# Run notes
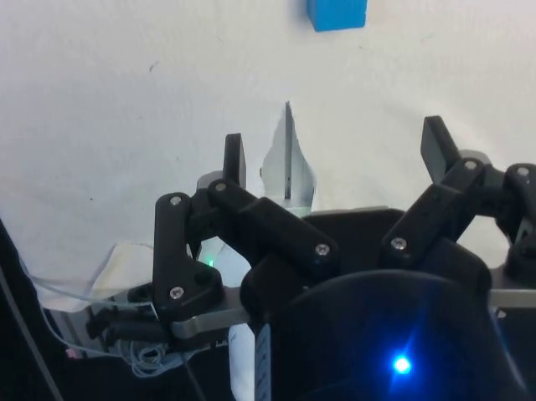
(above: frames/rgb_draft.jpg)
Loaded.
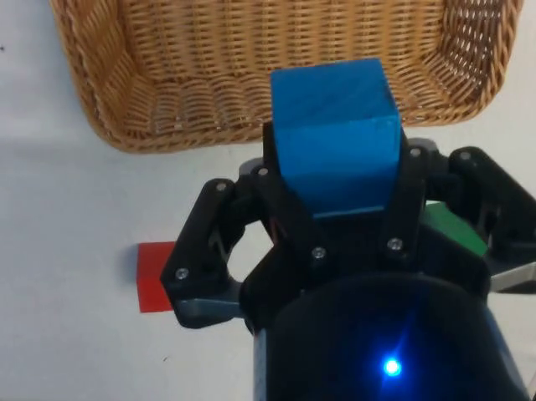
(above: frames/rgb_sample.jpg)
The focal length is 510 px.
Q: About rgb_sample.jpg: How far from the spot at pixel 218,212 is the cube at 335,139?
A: About 46 millimeters apart.
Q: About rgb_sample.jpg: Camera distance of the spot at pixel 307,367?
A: 108 millimeters from the camera.
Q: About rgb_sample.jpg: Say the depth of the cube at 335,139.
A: That's 165 millimeters.
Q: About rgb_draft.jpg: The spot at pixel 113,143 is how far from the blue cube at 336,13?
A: I'd say 305 millimeters.
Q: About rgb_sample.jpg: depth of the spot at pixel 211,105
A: Somewhere near 382 millimeters.
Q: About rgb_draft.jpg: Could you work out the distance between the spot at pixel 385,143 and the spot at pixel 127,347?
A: They're about 560 millimeters apart.
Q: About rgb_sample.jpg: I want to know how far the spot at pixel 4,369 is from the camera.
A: Roughly 604 millimeters from the viewpoint.
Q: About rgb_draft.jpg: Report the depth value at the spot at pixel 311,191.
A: The camera is 693 millimeters from the spot at pixel 311,191.
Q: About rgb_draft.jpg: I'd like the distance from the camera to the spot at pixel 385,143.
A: Estimated at 654 millimeters.
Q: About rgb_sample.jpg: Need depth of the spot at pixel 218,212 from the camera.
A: Around 174 millimeters.
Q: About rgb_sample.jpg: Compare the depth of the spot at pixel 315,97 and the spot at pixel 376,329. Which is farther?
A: The spot at pixel 315,97 is farther.
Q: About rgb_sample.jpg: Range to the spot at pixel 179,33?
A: About 371 millimeters from the camera.
